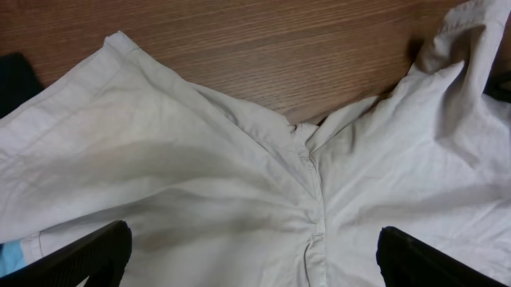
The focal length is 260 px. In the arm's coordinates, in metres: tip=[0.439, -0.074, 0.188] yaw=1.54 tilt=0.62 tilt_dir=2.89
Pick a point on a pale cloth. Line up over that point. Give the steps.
Pale cloth: pixel (256, 199)
Going straight down, the gripper lands at: (228, 199)
Error right in the image ≈ 0.032 m
Error up in the image ≈ 0.000 m
Image right, in the arm's axes = (cos(yaw), sin(yaw)) = (cos(1.54), sin(1.54)) = (0.031, 1.000)
Image up, in the arm's axes = (-sin(yaw), cos(yaw)) = (-1.000, 0.031)
Move = error right × image right + error up × image up = 0.032 × (0.031, 1.000) + 0.000 × (-1.000, 0.031) = (0.001, 0.032) m
Target = tip + move = (0.439, -0.074) + (0.001, 0.032) = (0.440, -0.042) m
Distance to move = √(0.001² + 0.032²) = 0.032 m
Lined up before moving (within 0.02 m)? 0.032 ≥ 0.02, so no
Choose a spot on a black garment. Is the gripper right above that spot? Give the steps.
Black garment: pixel (20, 84)
Going straight down, the gripper lands at: (228, 199)
Error right in the image ≈ -0.213 m
Error up in the image ≈ 0.115 m
Image right, in the arm's axes = (cos(yaw), sin(yaw)) = (cos(1.54), sin(1.54)) = (0.031, 1.000)
Image up, in the arm's axes = (-sin(yaw), cos(yaw)) = (-1.000, 0.031)
Move = error right × image right + error up × image up = -0.213 × (0.031, 1.000) + 0.115 × (-1.000, 0.031) = (-0.122, -0.209) m
Target = tip + move = (0.439, -0.074) + (-0.122, -0.209) = (0.317, -0.283) m
Distance to move = √((-0.122)² + (-0.209)²) = 0.242 m
Lined up (within 0.02 m)? 0.242 ≥ 0.02, so no
